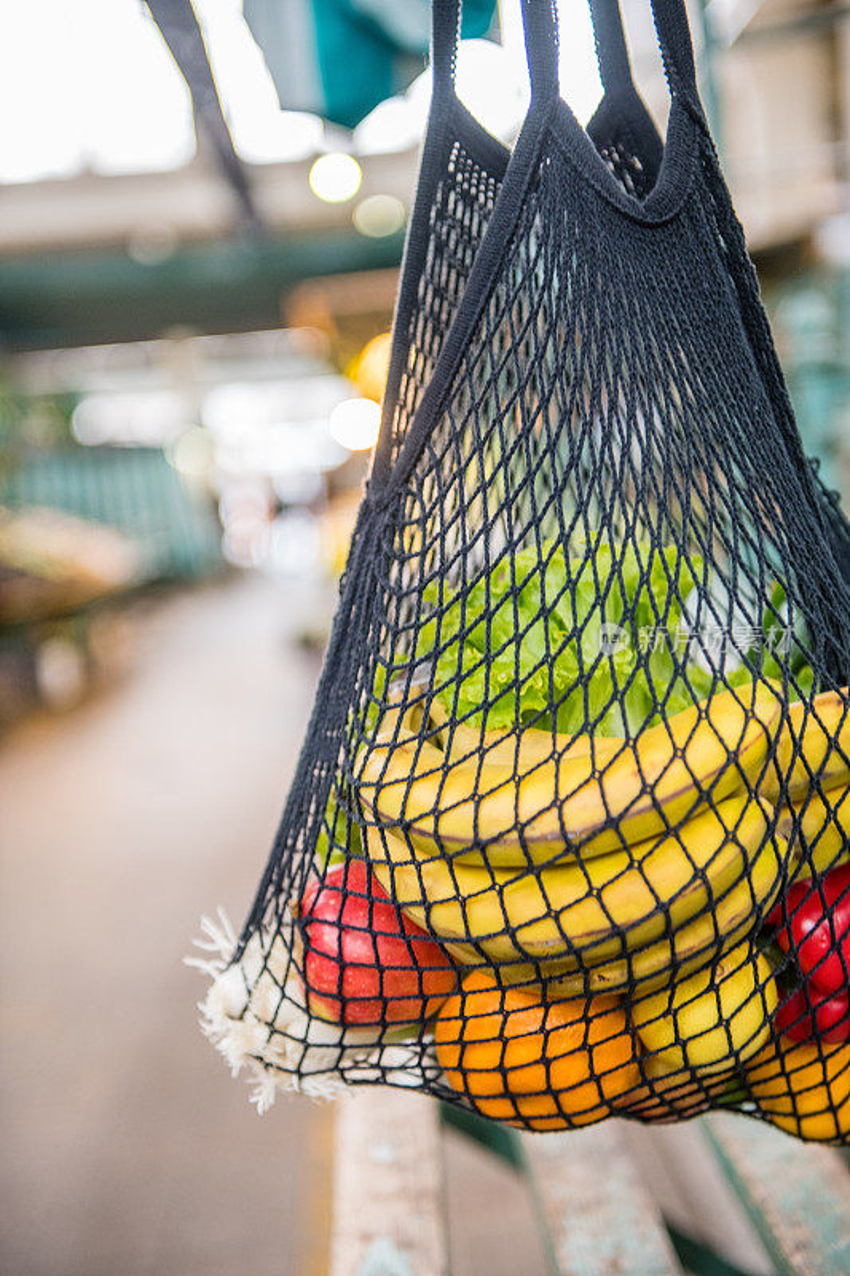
Prompt: What is the direct line distance between the orange fruit at 535,1053 and the yellow banana at 573,787?
Response: approximately 11.3 cm

Prompt: What is the direct line distance between the bunch of banana at 579,841 and the red apple at 367,954?
Response: approximately 11.7 cm

Prompt: What is the direct line distance between the spot at 822,834 and the spot at 747,423?
Response: approximately 16.5 cm

Prompt: What is the direct line distance between the spot at 810,1043 and the spot at 707,744?
Response: approximately 15.6 cm

Prompt: i need the depth for the orange fruit at 535,1053
Response: approximately 48.6 cm

Prompt: What's the depth of the yellow banana at 573,787 in this frame?
Response: approximately 45.4 cm

Prompt: depth from camera for the red apple at 367,954
Response: approximately 51.0 cm

